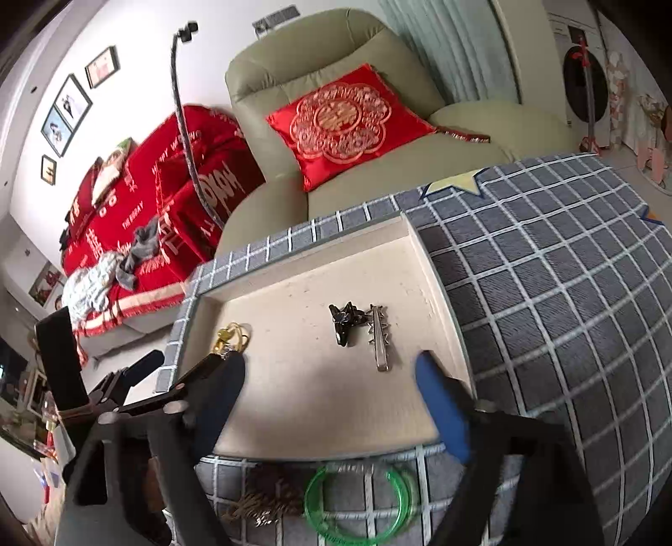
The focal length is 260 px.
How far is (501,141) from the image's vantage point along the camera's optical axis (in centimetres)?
42.7

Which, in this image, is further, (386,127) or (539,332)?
(386,127)

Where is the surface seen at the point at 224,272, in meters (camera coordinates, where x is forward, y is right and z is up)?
(0.406, -0.175, 0.023)

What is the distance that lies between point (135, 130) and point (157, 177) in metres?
1.012

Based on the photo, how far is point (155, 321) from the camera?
1161 mm

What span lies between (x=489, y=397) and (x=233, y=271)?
1.248 ft

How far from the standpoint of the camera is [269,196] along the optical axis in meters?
0.679

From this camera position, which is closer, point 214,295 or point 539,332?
point 539,332

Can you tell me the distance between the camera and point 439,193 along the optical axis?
297 mm

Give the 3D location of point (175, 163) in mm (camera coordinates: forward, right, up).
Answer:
(809, -608, 488)

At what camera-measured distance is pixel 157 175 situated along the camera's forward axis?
75.8 centimetres

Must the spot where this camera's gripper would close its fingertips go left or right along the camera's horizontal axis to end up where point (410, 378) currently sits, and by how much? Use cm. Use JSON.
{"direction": "right", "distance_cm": 6.1}

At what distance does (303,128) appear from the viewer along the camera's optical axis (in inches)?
26.77

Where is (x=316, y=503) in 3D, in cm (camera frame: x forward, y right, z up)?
(14.3, -1.0, -16.3)

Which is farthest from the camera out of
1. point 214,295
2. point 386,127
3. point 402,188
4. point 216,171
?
point 216,171

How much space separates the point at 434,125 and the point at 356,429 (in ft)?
2.629

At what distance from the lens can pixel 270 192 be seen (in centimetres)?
70.2

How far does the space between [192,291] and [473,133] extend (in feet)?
2.351

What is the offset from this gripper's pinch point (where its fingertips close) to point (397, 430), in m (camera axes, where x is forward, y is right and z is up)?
(0.031, 0.048, -0.067)

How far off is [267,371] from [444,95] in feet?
3.790

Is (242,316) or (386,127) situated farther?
(386,127)

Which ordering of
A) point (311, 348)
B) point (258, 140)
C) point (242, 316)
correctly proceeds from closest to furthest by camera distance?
1. point (311, 348)
2. point (242, 316)
3. point (258, 140)

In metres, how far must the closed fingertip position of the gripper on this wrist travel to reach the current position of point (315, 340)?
0.113

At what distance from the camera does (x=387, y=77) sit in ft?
2.232

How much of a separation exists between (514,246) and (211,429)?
0.274 metres

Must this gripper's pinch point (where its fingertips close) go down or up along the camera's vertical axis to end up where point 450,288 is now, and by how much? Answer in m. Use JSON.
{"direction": "up", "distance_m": 0.035}

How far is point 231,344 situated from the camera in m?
0.287
